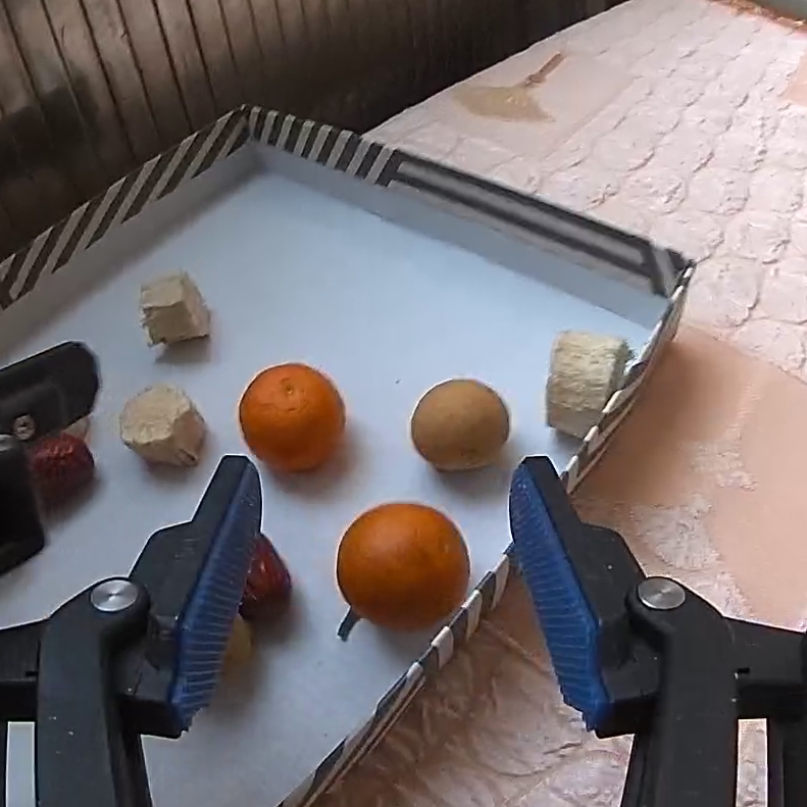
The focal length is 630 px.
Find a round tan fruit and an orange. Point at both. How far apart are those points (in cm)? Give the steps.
Round tan fruit: pixel (458, 425), depth ≈ 16.8 cm
Orange: pixel (294, 416), depth ≈ 17.4 cm
Gap in the image plane ≈ 4.5 cm
Depth gap = 17.4 - 16.8 = 0.6 cm
Total distance = √(gap in the image plane² + depth gap²) = √(4.5² + 0.6²) = 4.5 cm
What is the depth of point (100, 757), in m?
0.046
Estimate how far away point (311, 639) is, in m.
0.149
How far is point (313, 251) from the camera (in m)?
0.263
